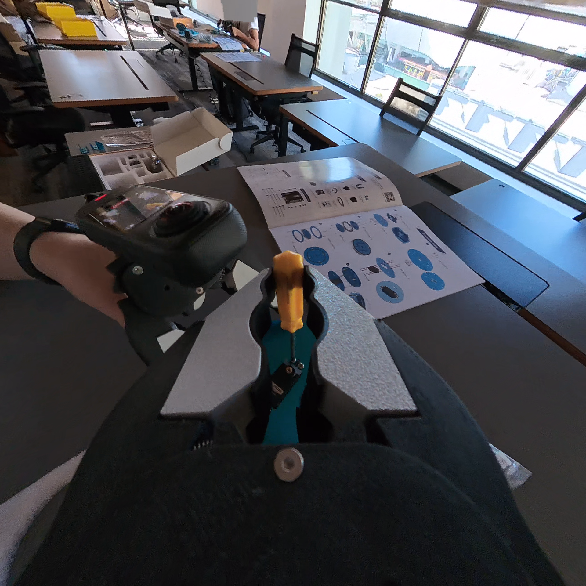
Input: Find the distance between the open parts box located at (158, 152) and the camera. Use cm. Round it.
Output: The camera sees the open parts box located at (158, 152) at a depth of 126 cm.
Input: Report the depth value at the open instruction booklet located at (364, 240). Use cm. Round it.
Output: Measured from the camera, the open instruction booklet located at (364, 240) is 41 cm away.
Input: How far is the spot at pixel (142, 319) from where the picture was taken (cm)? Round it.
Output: Looking through the camera, the spot at pixel (142, 319) is about 17 cm away.
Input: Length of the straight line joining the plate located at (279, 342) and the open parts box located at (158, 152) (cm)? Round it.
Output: The open parts box located at (158, 152) lies at a distance from the plate located at (279, 342) of about 143 cm.
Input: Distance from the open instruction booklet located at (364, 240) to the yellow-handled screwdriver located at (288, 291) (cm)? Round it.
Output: The open instruction booklet located at (364, 240) lies at a distance from the yellow-handled screwdriver located at (288, 291) of about 31 cm.
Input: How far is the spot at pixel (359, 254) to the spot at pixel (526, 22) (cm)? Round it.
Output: The spot at pixel (526, 22) lies at a distance from the spot at pixel (359, 254) of about 358 cm.
